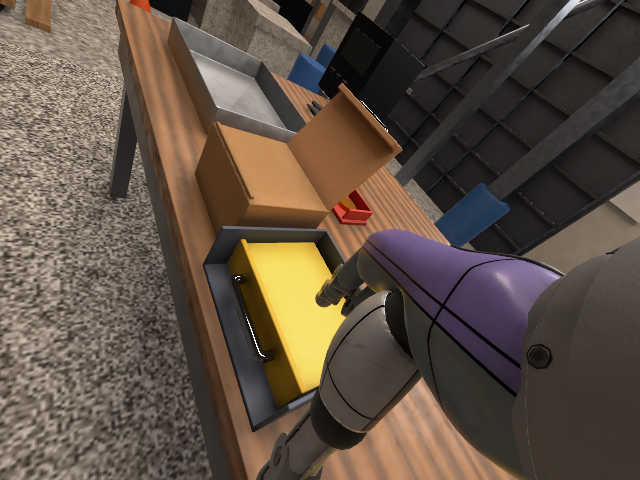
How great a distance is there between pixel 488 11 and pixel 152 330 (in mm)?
5858

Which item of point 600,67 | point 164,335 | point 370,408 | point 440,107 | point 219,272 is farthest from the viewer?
point 440,107

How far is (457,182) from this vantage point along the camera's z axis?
4527 millimetres

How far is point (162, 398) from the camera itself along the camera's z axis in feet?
3.37

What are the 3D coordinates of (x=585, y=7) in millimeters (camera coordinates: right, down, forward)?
(2577, -2257, 2702)

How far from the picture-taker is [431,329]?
67 millimetres

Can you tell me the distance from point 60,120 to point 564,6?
3468mm

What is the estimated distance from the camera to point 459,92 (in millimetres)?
4501

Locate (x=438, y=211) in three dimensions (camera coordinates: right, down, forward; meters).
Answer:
(1.963, -0.472, 4.612)

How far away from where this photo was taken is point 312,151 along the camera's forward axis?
0.60 metres

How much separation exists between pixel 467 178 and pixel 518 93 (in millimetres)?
1281

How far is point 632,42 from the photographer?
3149mm

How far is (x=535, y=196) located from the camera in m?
3.79

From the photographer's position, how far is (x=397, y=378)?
83mm

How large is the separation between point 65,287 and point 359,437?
1.42 meters

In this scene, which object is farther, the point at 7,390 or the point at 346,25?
the point at 346,25

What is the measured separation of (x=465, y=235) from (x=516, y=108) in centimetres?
200.6

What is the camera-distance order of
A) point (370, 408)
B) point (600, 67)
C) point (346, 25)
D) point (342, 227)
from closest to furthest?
point (370, 408), point (342, 227), point (600, 67), point (346, 25)

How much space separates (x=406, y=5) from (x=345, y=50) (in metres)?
2.57

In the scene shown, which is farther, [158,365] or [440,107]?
[440,107]

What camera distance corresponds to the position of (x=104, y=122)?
69.96 inches

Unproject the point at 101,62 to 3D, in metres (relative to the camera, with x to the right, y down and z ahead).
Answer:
(-1.711, -1.390, 2.181)
